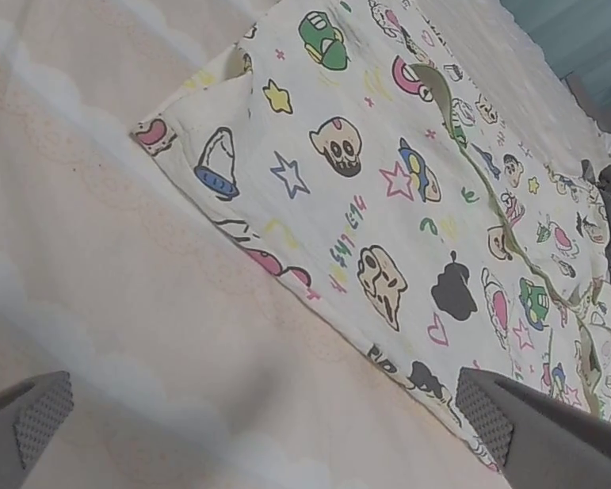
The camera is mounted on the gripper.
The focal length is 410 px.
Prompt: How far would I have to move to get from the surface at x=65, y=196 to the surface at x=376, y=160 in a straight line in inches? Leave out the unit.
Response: 7.8

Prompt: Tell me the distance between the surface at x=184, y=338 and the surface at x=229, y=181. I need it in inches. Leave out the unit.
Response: 2.7

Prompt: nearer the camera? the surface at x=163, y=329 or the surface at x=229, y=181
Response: surface at x=163, y=329

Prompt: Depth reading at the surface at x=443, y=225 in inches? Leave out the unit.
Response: 12.1

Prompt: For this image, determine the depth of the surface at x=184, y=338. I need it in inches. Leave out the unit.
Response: 5.8

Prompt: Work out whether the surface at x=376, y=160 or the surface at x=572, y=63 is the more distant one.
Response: surface at x=572, y=63

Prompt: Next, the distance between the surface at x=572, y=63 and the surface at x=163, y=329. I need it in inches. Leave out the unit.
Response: 82.5

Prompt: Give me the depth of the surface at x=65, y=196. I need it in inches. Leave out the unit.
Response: 5.2

